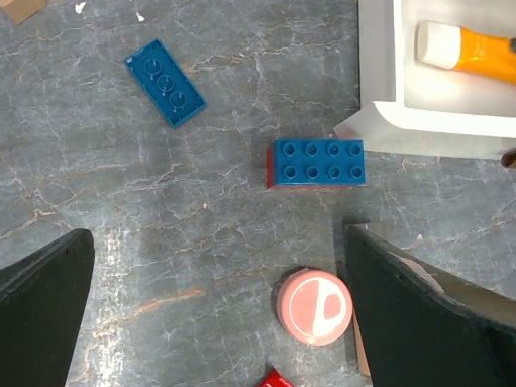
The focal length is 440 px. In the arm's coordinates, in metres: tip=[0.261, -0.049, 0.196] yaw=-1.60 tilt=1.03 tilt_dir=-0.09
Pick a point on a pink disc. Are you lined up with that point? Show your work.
Pink disc: pixel (314, 306)
Going straight down, the gripper lands at: (196, 244)
Error right in the image: about 0.085 m
Error up in the image: about -0.047 m
Image right, in the arm's axes = (cos(yaw), sin(yaw)) = (cos(-1.60), sin(-1.60)) = (-0.029, -1.000)
Image up, in the arm's axes = (-sin(yaw), cos(yaw)) = (1.000, -0.029)
Move = error right * image right + error up * image up = 0.085 * (-0.029, -1.000) + (-0.047) * (1.000, -0.029) = (-0.049, -0.084) m
Goal = tip + move = (0.261, -0.049) + (-0.049, -0.084) = (0.212, -0.133) m
Length of the move = sqrt((-0.049)^2 + (-0.084)^2) = 0.097 m
Lined up (within 0.02 m)? 0.097 >= 0.02, so no
